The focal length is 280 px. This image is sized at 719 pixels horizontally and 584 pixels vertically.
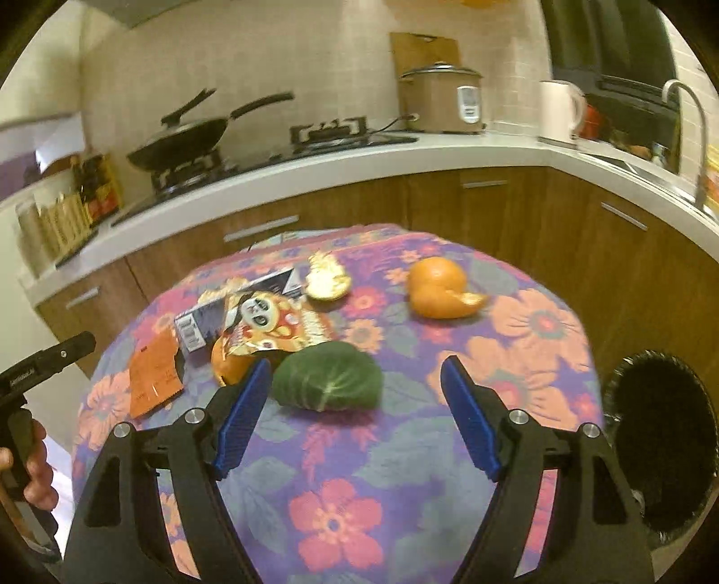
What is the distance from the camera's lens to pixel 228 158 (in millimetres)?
859

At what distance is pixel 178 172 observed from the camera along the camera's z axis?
58.8 cm

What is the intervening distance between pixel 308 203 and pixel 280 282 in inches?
11.00

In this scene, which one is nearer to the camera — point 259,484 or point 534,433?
point 534,433

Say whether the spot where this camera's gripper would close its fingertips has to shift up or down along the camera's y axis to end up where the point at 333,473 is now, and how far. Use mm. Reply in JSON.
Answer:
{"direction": "down", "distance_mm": 84}

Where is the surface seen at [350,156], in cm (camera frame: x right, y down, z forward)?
(-1.6, -24.6, 45.9)

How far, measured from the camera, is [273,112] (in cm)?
82.1

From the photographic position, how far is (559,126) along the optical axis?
2.001 feet

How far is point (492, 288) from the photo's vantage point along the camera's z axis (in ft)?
0.911

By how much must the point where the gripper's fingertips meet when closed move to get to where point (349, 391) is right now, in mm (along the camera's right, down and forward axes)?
(-7, 28, 43)

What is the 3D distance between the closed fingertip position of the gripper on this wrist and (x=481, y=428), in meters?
0.068

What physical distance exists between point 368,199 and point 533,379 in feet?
1.444

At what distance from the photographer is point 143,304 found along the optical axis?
0.473 m

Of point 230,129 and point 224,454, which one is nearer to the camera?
point 224,454

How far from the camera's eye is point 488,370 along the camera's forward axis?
20.0cm

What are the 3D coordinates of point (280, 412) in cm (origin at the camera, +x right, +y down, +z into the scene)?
(-6.2, 9.6, 19.9)

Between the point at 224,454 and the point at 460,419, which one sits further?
the point at 460,419

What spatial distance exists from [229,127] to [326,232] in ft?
2.407

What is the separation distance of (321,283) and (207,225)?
0.295 m

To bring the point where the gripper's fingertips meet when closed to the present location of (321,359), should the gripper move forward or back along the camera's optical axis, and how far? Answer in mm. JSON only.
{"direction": "forward", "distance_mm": 58}

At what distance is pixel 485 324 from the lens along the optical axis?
240 mm

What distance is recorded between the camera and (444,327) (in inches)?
9.75

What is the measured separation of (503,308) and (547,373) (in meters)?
0.085

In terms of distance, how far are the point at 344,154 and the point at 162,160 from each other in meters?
0.490

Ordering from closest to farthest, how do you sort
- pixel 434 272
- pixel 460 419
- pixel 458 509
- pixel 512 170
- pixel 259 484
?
pixel 460 419 < pixel 458 509 < pixel 259 484 < pixel 434 272 < pixel 512 170

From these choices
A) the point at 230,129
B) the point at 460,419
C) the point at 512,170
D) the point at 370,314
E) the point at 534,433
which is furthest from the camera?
the point at 230,129

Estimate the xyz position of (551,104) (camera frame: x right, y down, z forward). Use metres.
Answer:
(0.641, -0.627, 0.591)
